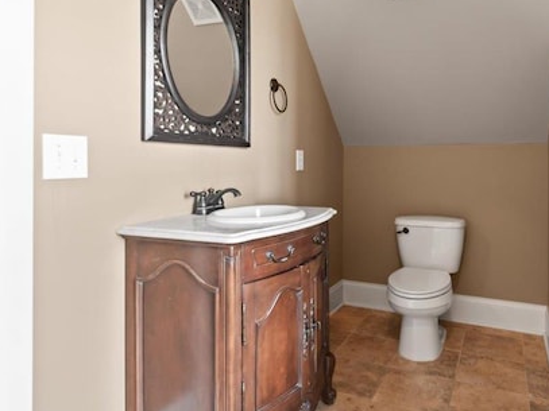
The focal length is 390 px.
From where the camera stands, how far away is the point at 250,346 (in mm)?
1236

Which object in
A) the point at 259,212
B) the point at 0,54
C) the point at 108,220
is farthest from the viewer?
the point at 259,212

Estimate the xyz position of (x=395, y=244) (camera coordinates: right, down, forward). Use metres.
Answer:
(0.93, 0.30, 2.83)

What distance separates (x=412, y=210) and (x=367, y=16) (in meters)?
1.40

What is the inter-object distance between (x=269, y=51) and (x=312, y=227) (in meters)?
1.11

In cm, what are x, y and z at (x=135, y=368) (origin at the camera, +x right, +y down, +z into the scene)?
(-44, 53, 138)

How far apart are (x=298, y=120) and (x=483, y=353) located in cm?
177

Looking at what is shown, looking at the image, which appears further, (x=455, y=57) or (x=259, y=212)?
(x=455, y=57)

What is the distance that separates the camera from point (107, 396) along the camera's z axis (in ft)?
4.43

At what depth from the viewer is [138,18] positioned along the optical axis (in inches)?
54.4

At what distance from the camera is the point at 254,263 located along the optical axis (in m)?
1.22

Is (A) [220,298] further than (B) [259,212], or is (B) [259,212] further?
(B) [259,212]

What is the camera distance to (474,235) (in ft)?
8.40

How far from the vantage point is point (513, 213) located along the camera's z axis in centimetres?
243

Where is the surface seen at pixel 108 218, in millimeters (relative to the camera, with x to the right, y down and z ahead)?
(-516, 39, 1323)

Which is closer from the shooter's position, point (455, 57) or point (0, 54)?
point (0, 54)

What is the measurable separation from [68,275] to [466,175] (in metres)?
2.40

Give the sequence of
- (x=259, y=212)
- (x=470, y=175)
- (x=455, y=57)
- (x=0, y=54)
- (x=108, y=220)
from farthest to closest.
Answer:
1. (x=470, y=175)
2. (x=455, y=57)
3. (x=259, y=212)
4. (x=108, y=220)
5. (x=0, y=54)

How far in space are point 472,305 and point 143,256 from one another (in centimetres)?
225

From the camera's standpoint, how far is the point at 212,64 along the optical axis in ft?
5.62

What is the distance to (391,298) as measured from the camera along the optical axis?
2.10 meters

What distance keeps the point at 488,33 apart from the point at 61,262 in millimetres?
2235

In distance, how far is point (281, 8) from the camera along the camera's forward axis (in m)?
2.17
